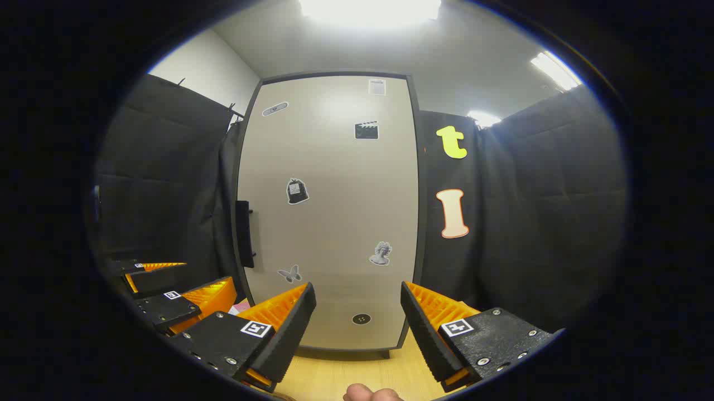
**Point (447,104) — depth in cm? Answer in a sentence.**
Point (447,104) lies at roughly 120 cm from the camera.

**Compute the norm of the vector from point (304,113) to point (431,150). (Unit: cm) Answer in a sentence.**
The segment joining point (304,113) and point (431,150) has a length of 112 cm.

**From this vantage point, how far off is point (242,182) in cm? Answer in a sentence.**
Point (242,182) is at a depth of 29 cm.

**Is point (506,236) further back in the scene than point (304,113)? (Y/N)**
Y

**I'd like to know how much farther point (431,150) is than point (453,250) from where the camera is. (Unit: cm) Answer in a sentence.**
How much farther point (431,150) is than point (453,250) from the camera: 21 cm.

**How far away from the viewer does point (387,333) sit in cm? Answer in a sentence.**
The range from the camera to point (387,333) is 30 cm.

